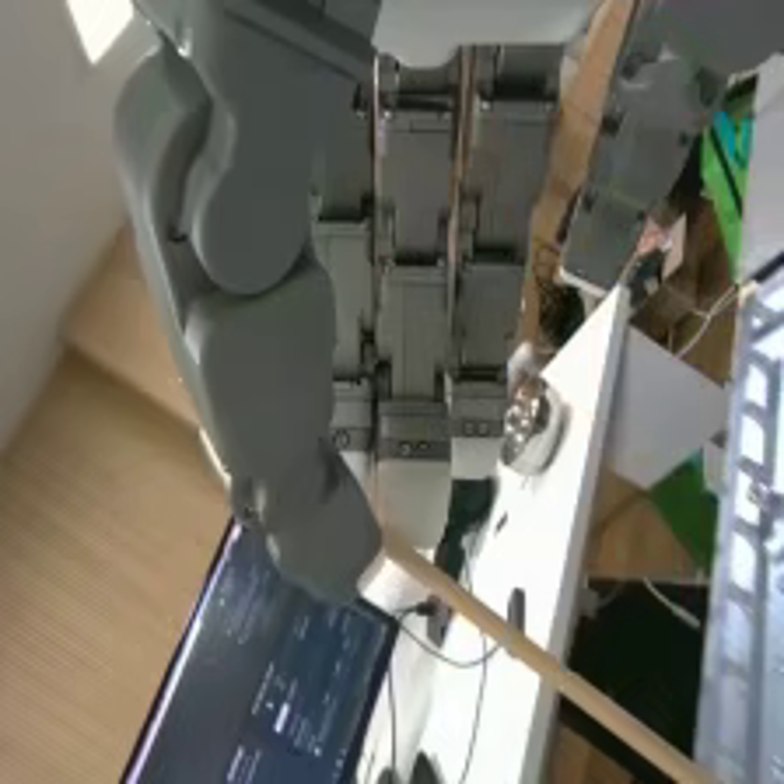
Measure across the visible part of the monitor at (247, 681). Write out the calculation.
Physical span ≈ 32.3 cm
Edge pixels: (177, 652), (364, 731)
Span in pixels = √((364 − 177)² + (731 − 652)²) = 203 px
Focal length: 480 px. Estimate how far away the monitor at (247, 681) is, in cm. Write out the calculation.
Depth = focal length × physical span / span in pixels = 480 × 32.3 / 203 = 76.4 cm
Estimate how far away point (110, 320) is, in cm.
248.1
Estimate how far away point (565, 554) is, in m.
0.528
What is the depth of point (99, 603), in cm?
224.6
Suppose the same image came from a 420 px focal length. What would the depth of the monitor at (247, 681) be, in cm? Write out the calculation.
Depth = focal length × physical span / span in pixels = 420 × 32.3 / 203 = 66.8 cm
